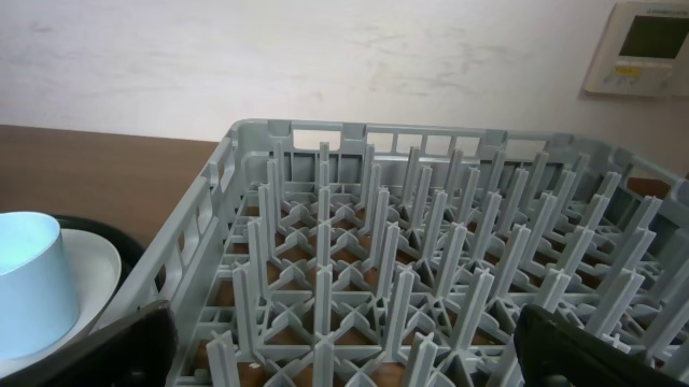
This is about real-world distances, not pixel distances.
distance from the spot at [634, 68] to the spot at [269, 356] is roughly 67.5 cm
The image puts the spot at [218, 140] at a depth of 63.2 cm.
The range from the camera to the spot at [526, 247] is 36.7 cm.
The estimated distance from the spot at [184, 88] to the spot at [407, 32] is 37.8 cm.
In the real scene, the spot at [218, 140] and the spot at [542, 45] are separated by 55.9 cm, point to point.
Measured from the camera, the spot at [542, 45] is 53.7 cm away.
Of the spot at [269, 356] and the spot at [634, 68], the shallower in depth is the spot at [269, 356].
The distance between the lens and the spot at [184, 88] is 59.0 cm.
